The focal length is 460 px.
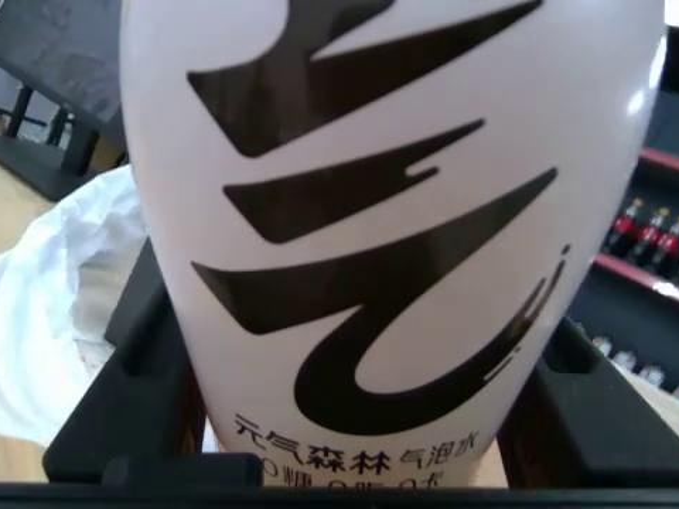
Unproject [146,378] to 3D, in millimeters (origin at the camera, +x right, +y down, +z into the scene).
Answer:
(-34, 22, 78)

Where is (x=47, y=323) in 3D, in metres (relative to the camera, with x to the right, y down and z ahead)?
(-0.208, 0.049, 0.317)

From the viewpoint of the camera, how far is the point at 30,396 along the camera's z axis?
25.7cm

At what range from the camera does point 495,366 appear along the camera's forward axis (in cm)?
7.1

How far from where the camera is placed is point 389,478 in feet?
0.267

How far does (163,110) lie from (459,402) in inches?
2.35

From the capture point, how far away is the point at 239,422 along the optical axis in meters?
0.079

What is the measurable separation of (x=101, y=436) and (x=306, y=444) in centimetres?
3.2

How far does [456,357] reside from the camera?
6.7 cm

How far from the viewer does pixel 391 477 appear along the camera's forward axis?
8.1cm

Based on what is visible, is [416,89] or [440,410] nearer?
[416,89]

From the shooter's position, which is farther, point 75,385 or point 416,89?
point 75,385

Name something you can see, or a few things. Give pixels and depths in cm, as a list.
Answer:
- bottle (368, 225): 5.5 cm

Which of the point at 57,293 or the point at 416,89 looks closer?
the point at 416,89

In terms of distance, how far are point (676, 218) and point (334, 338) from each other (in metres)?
2.117

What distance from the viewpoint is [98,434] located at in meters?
0.067

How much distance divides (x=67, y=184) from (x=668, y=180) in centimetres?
201.4

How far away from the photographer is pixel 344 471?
0.261 feet
